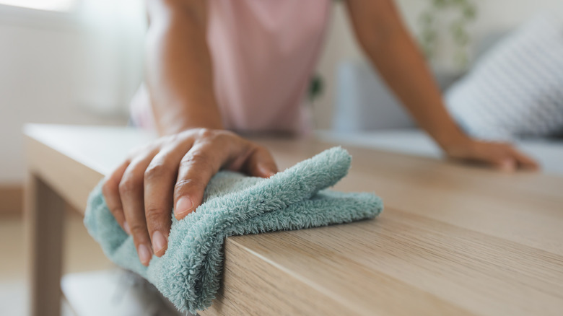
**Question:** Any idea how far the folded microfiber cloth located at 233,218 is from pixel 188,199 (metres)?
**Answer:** about 0.050 meters

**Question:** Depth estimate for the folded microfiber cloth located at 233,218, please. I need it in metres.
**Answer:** about 0.416 meters

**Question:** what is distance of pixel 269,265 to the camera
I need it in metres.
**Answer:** about 0.379 meters

